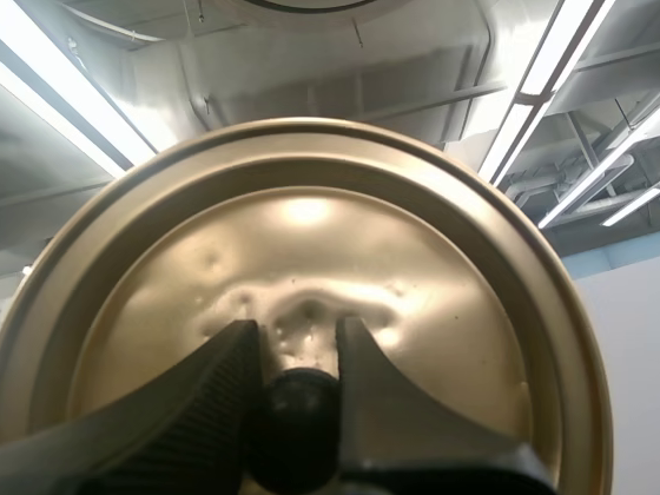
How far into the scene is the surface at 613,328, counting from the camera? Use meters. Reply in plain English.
0.51m.

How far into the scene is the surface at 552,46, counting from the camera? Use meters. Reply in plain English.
1.75m.

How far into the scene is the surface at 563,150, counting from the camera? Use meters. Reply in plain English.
3.82m.

